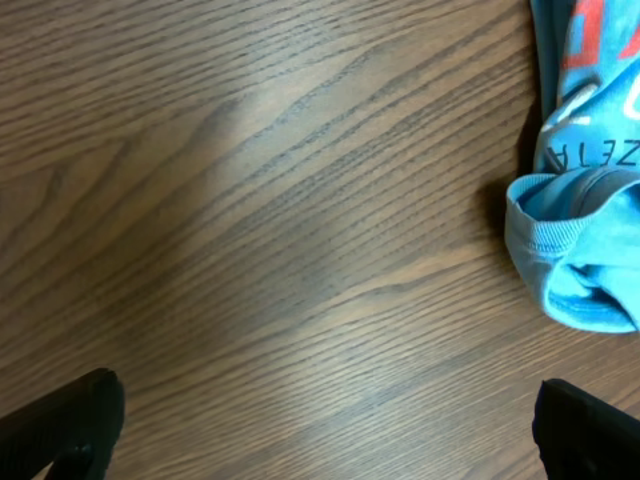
<question>what's the side-to-side gap from the fingers to the blue T-shirt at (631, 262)
Tell me briefly.</question>
<answer>16.4 centimetres right to line up with the blue T-shirt.</answer>
<question>Ignoring left-right and up-down, how far ahead of the fingers along the tool axis is the blue T-shirt? Tell me briefly.</question>
<answer>Roughly 13.5 centimetres ahead of the tips.</answer>
